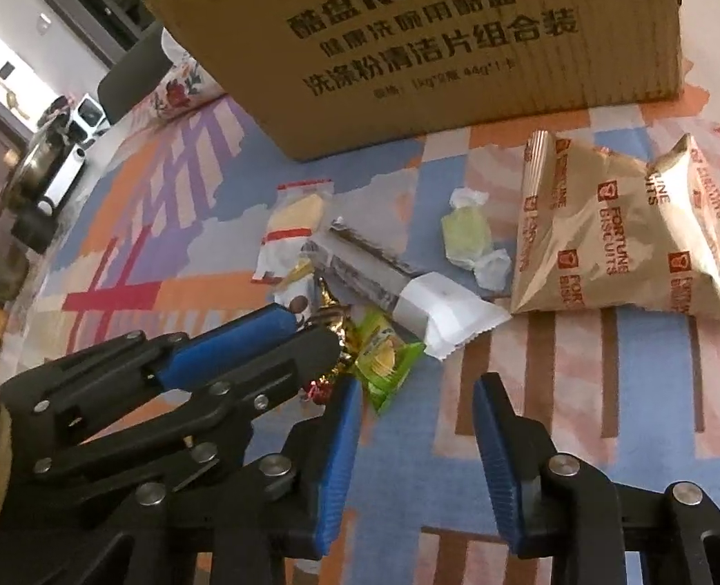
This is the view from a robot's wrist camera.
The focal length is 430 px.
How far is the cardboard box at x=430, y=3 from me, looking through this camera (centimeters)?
approximately 13.8 centimeters
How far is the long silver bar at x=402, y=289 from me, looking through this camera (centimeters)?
approximately 15.6 centimeters
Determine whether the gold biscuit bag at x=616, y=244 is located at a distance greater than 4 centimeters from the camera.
yes
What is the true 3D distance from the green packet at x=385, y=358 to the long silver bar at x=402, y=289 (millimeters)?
approximately 27 millimeters
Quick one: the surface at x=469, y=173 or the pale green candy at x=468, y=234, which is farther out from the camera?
the surface at x=469, y=173
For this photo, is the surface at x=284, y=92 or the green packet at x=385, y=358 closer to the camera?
the green packet at x=385, y=358
